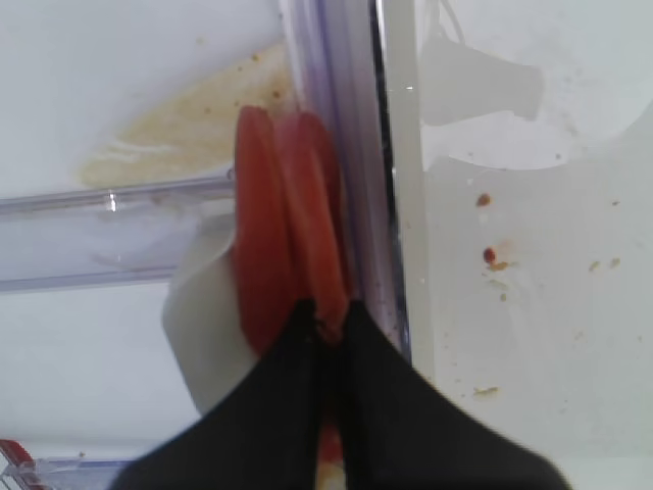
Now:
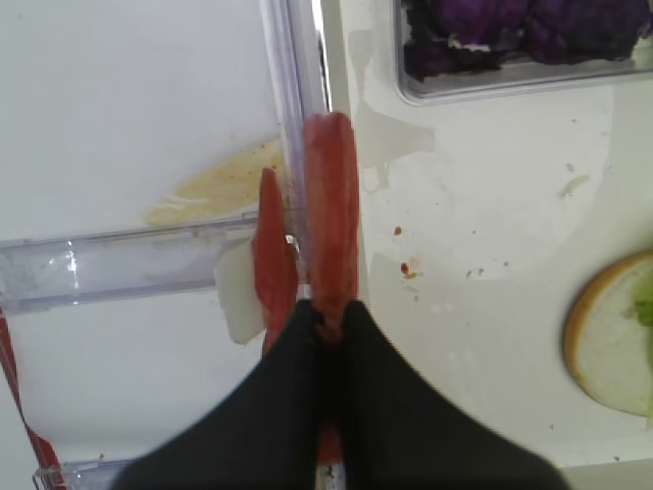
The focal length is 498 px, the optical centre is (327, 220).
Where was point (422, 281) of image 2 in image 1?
[517, 274]
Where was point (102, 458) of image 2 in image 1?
[83, 457]
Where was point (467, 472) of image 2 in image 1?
on the gripper
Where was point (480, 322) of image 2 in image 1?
[599, 331]
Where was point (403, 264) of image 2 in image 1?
[487, 250]
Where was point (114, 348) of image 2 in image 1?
[71, 346]
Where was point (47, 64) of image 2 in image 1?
out of view
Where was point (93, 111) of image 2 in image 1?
out of view
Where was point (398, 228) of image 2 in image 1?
[484, 195]
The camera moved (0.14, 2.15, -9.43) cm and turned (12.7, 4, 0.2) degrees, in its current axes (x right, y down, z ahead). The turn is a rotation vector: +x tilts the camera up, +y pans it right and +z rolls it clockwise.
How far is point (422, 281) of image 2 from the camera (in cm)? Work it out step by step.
Match in image 1: (517, 274)
Lens distortion: small
With the camera's turn undone = (517, 274) rotated by (-12.7, -4, -0.2) degrees = (487, 387)
Disparity in y = 387 - 281 = 106 px
Pixels from centre = 387 - 220 = 167 px
Depth = (focal length * move down - pixels from centre * move ahead) / disparity = (498 * 2.15 - 167 * (-9.43)) / 106 = (1070.7 - (-1574.81)) / 106 = 2645.51 / 106 = 25.0 cm
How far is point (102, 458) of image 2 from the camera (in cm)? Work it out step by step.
Match in image 1: (83, 457)
Lens distortion: small
With the camera's turn undone = (83, 457) rotated by (-12.7, -4, -0.2) degrees = (-3, 627)
Disparity in y = 627 - 458 = 169 px
Pixels from centre = 627 - 220 = 407 px
Depth = (focal length * move down - pixels from centre * move ahead) / disparity = (498 * 2.15 - 407 * (-9.43)) / 169 = (1070.7 - (-3838.01)) / 169 = 4908.71 / 169 = 29.0 cm
